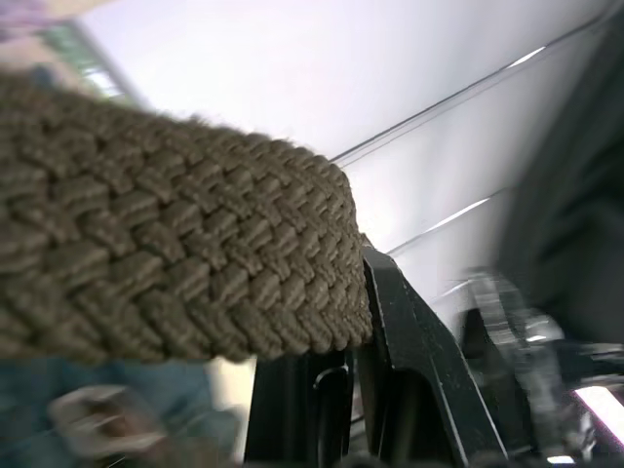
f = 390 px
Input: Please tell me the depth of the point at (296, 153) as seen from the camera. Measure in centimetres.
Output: 6.6 cm
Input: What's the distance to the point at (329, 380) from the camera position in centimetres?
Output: 6.5 cm
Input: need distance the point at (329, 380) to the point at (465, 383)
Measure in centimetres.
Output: 2.2 cm
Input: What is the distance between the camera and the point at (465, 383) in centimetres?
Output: 6.1 cm
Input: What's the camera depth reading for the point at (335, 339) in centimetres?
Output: 6.0 cm
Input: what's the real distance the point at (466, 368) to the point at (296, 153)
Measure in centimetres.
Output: 4.6 cm
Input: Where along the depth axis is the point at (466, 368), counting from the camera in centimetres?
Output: 6.4 cm
